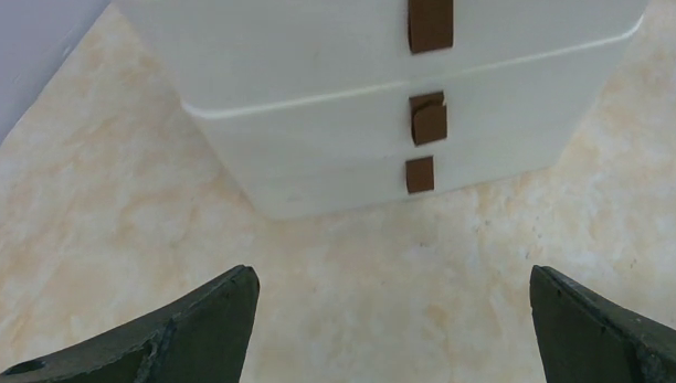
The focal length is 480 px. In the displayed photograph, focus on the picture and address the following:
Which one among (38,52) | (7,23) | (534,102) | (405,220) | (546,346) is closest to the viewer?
(546,346)

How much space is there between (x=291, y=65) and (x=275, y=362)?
21.9cm

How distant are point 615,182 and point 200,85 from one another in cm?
33.3

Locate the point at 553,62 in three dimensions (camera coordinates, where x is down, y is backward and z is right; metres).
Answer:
(-0.075, -0.267, 0.125)

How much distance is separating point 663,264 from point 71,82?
1.845 feet

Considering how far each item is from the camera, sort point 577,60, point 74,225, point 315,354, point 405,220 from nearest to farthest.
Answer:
point 577,60 → point 315,354 → point 405,220 → point 74,225

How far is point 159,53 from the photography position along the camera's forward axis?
0.235 m

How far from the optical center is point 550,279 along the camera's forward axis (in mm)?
124

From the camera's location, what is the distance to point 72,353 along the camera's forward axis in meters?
0.088

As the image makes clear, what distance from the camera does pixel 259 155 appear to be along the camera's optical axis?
30.7cm

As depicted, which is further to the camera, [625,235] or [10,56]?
[10,56]

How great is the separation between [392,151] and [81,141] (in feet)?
1.010

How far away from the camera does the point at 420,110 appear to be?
0.907 ft

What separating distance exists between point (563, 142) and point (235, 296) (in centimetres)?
31.4

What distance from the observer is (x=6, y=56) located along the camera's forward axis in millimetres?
473

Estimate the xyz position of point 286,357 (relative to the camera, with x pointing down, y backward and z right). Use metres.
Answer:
(0.123, -0.354, -0.037)

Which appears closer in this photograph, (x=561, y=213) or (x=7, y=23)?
(x=561, y=213)

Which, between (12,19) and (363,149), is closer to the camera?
(363,149)

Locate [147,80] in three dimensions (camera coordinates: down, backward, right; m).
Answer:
(-0.108, -0.492, -0.183)

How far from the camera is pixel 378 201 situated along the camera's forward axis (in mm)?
391

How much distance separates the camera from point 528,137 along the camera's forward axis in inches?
13.38

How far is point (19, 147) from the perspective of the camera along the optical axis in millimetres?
473

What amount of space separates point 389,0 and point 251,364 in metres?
0.269
